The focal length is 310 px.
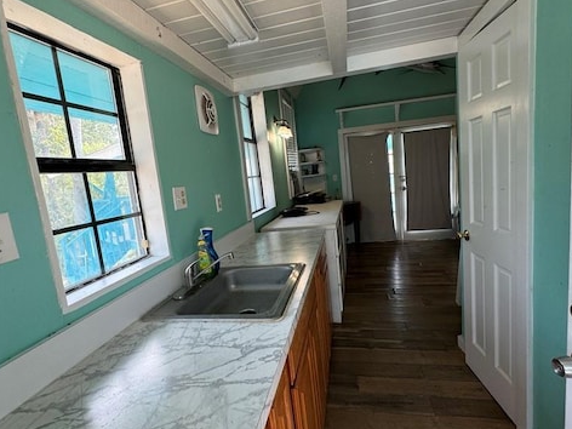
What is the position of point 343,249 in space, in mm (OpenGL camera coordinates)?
(685, -418, -3743)

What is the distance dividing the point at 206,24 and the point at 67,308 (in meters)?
1.35

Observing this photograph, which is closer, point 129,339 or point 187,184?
point 129,339

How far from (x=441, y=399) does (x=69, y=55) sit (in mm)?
2447

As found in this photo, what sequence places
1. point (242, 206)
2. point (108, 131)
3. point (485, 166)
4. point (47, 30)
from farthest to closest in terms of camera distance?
1. point (242, 206)
2. point (485, 166)
3. point (108, 131)
4. point (47, 30)

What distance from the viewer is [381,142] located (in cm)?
540

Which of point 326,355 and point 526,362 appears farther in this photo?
point 326,355

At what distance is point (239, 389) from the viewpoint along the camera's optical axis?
73cm

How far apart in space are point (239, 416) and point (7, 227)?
75 cm

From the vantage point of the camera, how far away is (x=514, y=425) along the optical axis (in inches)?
61.1

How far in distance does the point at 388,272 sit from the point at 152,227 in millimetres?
3297

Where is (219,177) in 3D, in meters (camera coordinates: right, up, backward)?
(-0.46, 0.25, -2.11)

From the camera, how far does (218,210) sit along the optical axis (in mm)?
2041

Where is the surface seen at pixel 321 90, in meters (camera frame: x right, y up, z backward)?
(0.60, 2.14, -5.39)

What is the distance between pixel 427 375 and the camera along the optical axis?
6.49 ft

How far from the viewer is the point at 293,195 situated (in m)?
4.74

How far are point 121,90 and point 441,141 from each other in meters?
5.09

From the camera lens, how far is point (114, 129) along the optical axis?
1351mm

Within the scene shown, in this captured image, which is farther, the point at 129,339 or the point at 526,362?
the point at 526,362

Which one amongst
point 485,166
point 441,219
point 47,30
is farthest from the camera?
point 441,219

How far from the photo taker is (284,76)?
222 centimetres

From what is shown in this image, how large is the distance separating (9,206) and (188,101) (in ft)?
3.86

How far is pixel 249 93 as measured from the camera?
2.42 metres
